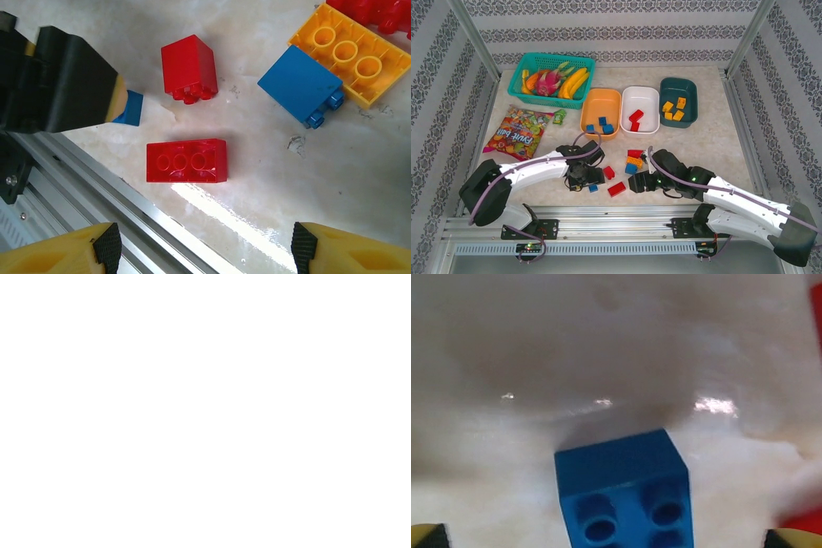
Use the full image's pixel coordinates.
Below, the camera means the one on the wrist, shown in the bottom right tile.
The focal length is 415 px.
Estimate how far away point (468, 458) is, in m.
0.108
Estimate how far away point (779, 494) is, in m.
0.133
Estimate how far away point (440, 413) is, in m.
0.101
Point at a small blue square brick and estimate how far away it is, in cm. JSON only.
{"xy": [623, 508], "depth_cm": 9.8}
